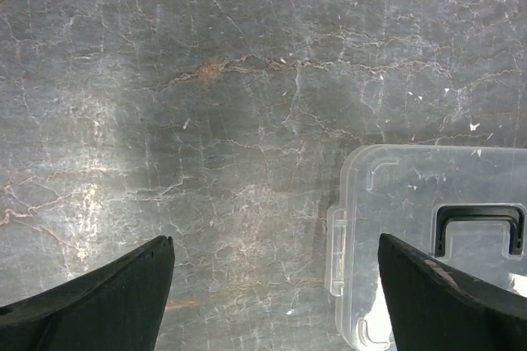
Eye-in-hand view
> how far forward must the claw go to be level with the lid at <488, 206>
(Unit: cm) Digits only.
12.8
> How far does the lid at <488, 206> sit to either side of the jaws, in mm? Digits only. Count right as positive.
206
